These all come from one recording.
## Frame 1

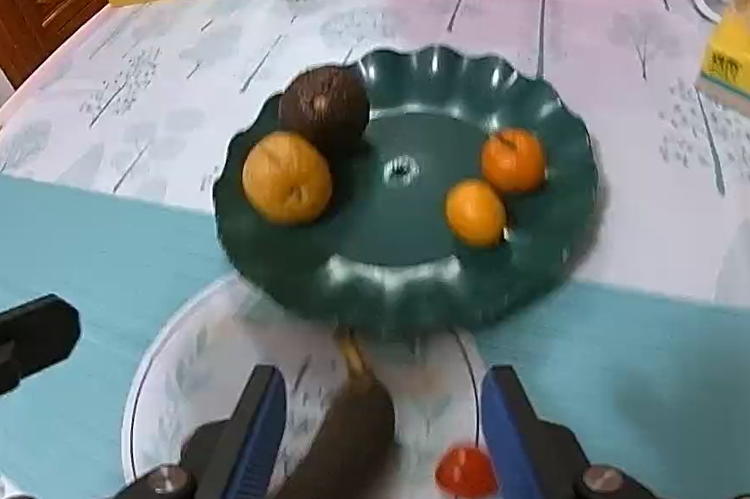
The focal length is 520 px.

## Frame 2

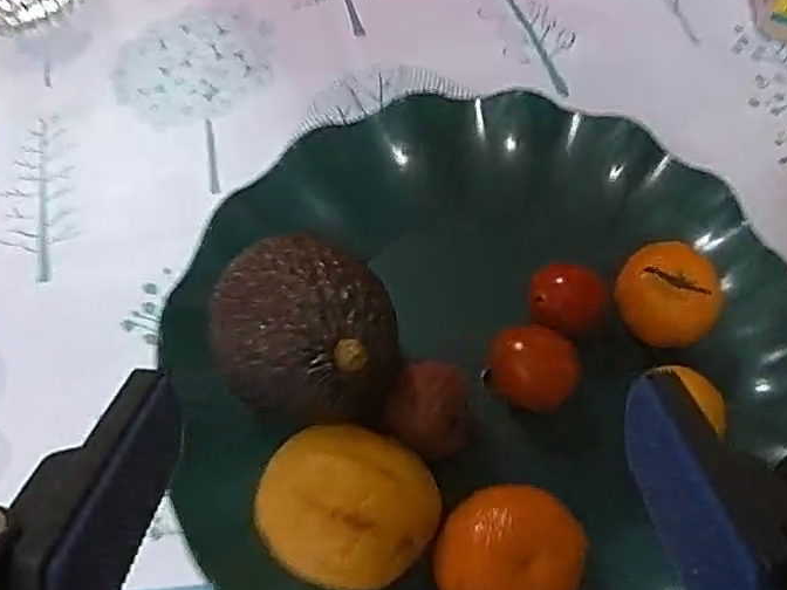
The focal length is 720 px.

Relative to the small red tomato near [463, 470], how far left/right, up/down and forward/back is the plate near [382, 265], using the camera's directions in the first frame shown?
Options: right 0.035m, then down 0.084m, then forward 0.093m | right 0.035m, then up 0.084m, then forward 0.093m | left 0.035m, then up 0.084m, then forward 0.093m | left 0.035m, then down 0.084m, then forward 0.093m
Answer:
left 0.035m, then up 0.084m, then forward 0.093m
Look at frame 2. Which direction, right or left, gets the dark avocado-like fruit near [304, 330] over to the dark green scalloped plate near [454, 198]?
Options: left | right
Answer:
right
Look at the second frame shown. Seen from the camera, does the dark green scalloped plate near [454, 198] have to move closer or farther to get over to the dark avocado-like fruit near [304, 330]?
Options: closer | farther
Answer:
closer
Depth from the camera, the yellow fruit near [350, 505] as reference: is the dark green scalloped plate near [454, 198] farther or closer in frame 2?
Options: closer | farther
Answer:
farther
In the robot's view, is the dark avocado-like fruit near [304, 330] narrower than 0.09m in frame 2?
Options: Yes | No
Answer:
Yes
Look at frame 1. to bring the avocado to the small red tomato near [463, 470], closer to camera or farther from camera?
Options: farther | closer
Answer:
closer
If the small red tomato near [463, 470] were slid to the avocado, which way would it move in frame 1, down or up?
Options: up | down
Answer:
up
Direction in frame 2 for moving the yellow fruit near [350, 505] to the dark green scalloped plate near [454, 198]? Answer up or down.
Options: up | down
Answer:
up
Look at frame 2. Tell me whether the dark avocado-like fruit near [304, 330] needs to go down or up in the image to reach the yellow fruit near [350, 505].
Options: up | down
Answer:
down
